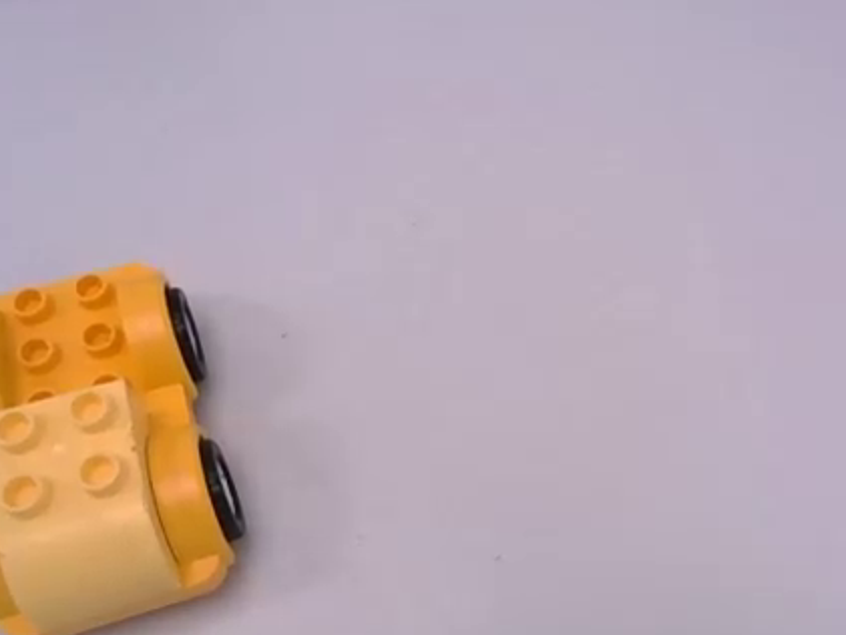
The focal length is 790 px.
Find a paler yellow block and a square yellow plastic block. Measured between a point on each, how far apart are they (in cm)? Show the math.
Paler yellow block: at (103, 515), depth ≈ 16.9 cm
Square yellow plastic block: at (85, 559), depth ≈ 16.8 cm
Gap across the image ≈ 1.0 cm
Depth gap = 16.9 − 16.8 = 0.1 cm
Total distance = √(gap across the image² + depth gap²) = √(1.0² + 0.1²) = 1.0 cm
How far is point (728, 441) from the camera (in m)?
0.227
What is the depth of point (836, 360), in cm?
24.1
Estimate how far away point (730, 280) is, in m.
0.252
